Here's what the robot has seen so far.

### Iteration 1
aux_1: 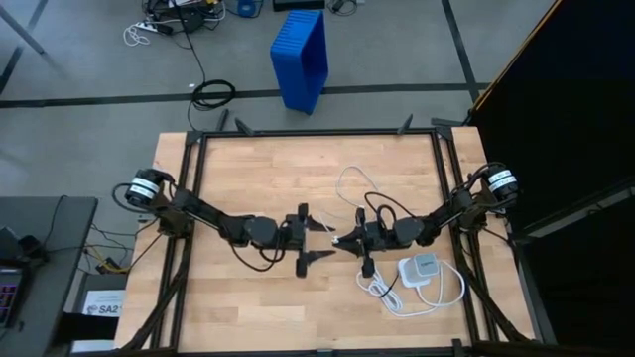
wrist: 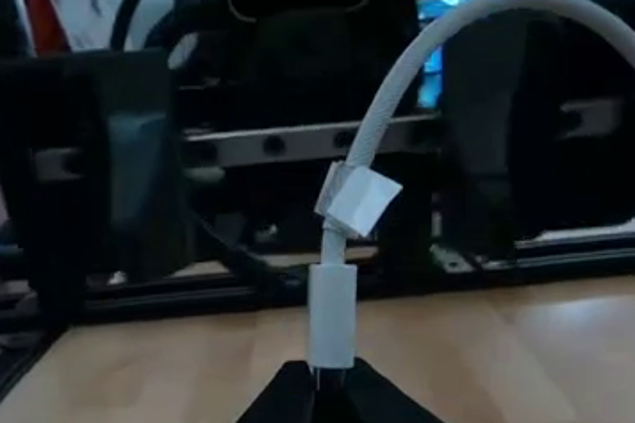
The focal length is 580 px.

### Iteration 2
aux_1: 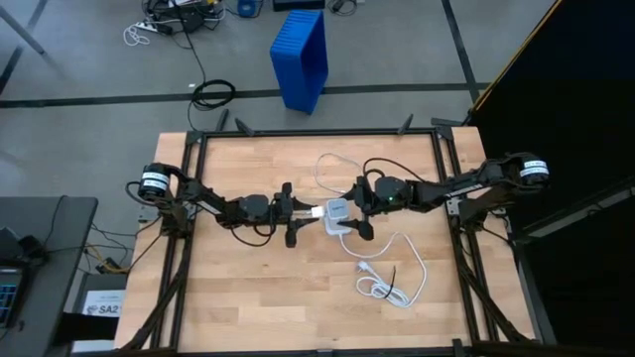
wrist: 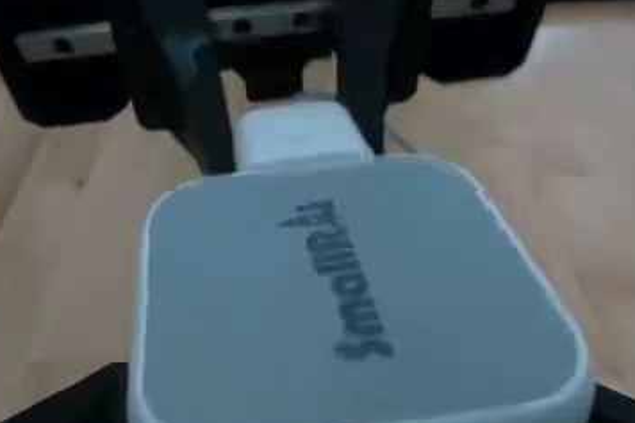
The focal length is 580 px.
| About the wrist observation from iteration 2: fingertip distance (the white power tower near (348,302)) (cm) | 4 |
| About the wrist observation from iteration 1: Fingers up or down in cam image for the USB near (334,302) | up |
